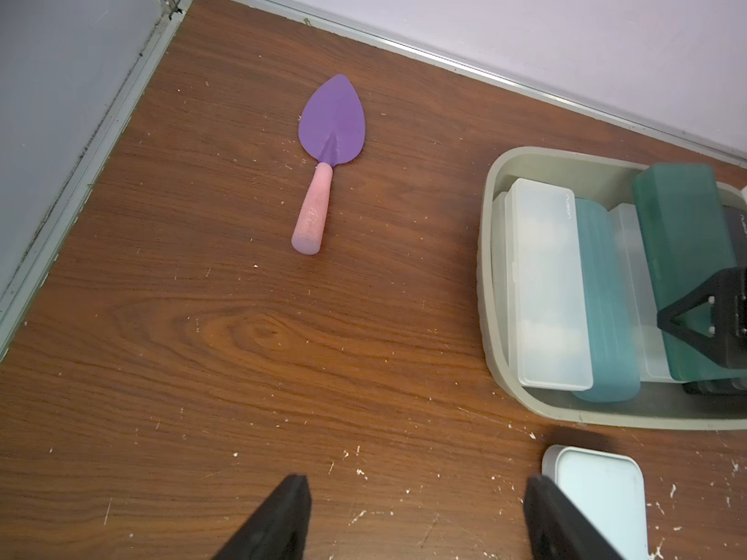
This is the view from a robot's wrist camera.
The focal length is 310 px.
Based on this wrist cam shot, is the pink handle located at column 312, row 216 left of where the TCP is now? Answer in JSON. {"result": true}
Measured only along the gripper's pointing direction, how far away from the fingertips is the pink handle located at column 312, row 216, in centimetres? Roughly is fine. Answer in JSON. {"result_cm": 24}
